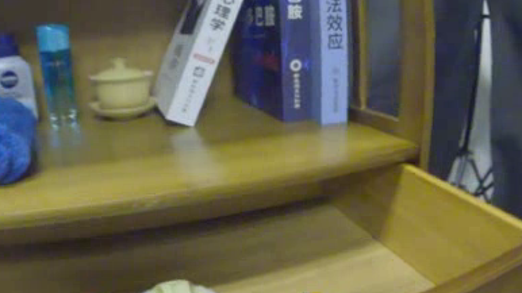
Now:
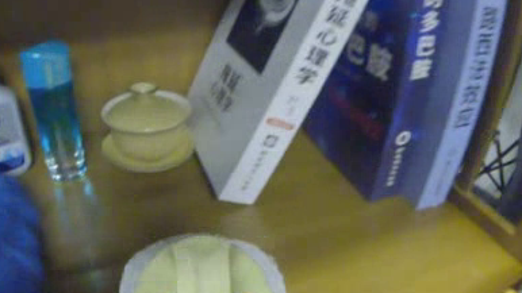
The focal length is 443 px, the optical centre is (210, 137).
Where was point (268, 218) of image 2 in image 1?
[203, 132]
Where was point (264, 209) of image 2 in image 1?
[201, 129]
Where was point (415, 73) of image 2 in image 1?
[291, 14]
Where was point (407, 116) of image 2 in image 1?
[294, 48]
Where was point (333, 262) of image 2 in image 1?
[244, 143]
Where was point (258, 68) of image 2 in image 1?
[191, 32]
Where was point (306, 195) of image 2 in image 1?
[237, 123]
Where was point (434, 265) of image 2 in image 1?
[328, 142]
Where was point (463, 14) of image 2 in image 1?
out of view
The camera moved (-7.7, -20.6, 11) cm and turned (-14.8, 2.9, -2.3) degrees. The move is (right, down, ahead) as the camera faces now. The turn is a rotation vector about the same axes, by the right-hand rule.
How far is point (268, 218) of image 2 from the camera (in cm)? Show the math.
In image 1: (203, 132)
Lens distortion: too large to triangulate
Depth by eye ≈ 34.9 cm
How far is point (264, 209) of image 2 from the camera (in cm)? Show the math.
In image 1: (201, 129)
Lens distortion: too large to triangulate
Depth by eye ≈ 35.8 cm
